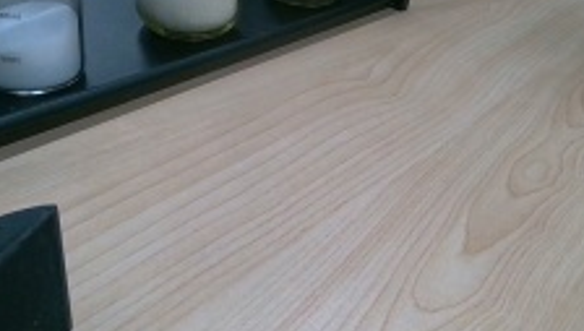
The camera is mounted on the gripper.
Prompt: What's the difference between how far pixel 220,43 is and how far pixel 199,136 is from the camera?
A) 1.7 in
B) 3.2 in
C) 6.0 in
Response: B)

Prompt: For my depth test, please say which of pixel 32,134 and pixel 82,241 is the farther object.
A) pixel 82,241
B) pixel 32,134
Response: B)

Prompt: How far does the camera sit from pixel 14,277?
A) 4.1 in
B) 2.9 in
Response: B)

Prompt: Distance of pixel 14,277 relative to pixel 345,173?
A) 5.5 in
B) 8.9 in
Response: B)

